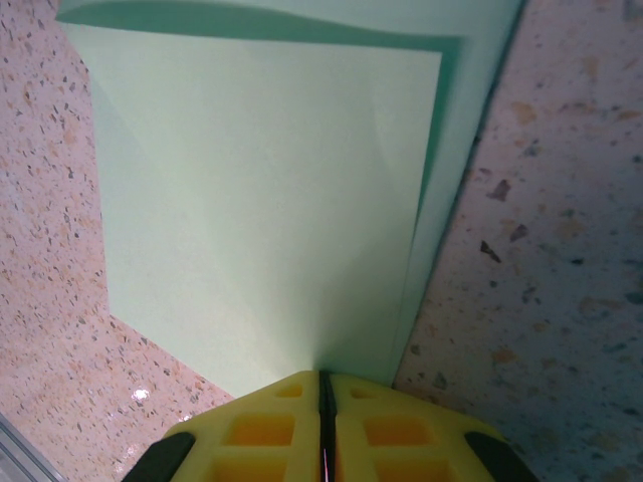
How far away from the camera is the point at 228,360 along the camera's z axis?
0.354ft

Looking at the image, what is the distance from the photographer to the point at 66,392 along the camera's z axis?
0.582 feet

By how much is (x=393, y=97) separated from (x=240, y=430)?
62mm

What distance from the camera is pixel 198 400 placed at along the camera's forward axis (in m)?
0.123

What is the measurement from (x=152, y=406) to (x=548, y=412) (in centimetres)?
12.7

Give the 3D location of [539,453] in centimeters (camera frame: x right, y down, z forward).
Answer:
(3.9, 3.8, 7.1)

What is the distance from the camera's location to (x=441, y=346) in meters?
0.074

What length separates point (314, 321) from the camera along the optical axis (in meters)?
0.086

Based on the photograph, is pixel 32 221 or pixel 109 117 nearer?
pixel 109 117

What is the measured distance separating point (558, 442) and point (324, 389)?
0.043 m

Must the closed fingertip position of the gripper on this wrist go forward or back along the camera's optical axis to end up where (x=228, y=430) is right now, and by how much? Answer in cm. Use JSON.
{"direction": "back", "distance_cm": 2.9}

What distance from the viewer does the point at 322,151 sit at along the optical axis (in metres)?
0.072

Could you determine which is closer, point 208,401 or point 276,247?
point 276,247

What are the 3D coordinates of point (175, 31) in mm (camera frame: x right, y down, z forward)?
(-30, -44, 80)

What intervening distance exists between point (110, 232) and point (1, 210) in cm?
6.9

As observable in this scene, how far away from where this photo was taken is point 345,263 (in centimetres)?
7.8

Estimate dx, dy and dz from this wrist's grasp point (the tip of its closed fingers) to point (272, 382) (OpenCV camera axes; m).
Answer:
(-0.014, 0.001, 0.008)

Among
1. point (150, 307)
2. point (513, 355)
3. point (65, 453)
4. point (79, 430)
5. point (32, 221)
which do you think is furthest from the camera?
point (65, 453)

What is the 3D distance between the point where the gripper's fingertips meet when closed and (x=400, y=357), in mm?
23

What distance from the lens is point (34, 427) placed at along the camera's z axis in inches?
8.61

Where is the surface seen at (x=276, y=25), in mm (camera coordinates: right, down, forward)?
(-8, -39, 69)

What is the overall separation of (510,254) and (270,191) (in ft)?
0.152

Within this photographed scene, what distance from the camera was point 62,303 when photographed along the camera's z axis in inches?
5.90

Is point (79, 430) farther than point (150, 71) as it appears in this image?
Yes

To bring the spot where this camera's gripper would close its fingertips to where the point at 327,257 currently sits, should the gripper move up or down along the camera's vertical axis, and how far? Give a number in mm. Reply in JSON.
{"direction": "up", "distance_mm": 32}

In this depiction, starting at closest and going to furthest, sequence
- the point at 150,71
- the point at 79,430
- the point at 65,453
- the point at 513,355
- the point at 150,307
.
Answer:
the point at 513,355, the point at 150,71, the point at 150,307, the point at 79,430, the point at 65,453
